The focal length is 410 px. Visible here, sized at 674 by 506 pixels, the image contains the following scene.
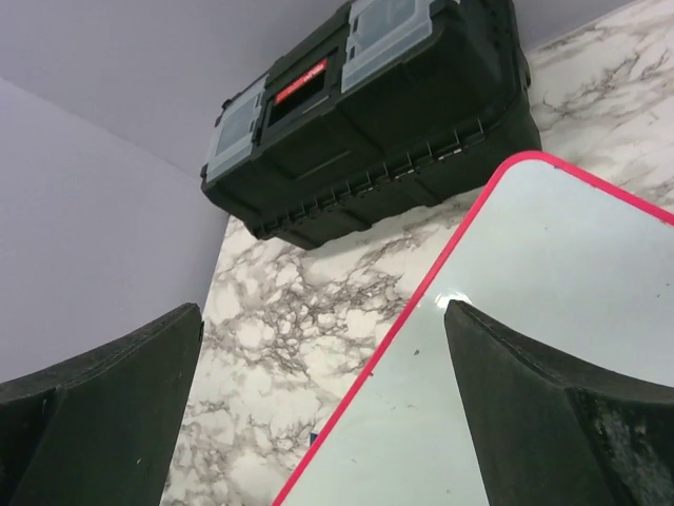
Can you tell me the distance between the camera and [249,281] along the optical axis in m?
0.795

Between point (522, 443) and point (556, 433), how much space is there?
0.016 m

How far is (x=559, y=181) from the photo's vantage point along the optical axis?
269 millimetres

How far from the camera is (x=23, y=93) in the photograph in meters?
0.759

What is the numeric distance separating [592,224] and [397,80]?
0.681 feet

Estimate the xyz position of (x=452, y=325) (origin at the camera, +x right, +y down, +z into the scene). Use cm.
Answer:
(3.8, 2.3, 13.9)

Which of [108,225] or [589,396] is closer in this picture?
[589,396]

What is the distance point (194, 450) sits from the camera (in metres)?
0.711

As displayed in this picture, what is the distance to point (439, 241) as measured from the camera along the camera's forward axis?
0.516 metres

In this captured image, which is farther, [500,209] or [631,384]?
[500,209]

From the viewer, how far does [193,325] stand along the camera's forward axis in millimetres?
137

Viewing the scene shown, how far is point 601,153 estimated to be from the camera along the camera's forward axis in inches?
16.41

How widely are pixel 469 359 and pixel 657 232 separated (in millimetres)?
205

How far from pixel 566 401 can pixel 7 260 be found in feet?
2.865

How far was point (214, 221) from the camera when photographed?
1003mm

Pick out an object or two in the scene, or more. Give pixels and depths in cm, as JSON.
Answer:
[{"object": "board", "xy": [548, 316], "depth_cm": 26.4}]

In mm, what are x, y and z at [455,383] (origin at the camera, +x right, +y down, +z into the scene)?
(78, 87, 279)

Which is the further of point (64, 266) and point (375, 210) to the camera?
point (64, 266)
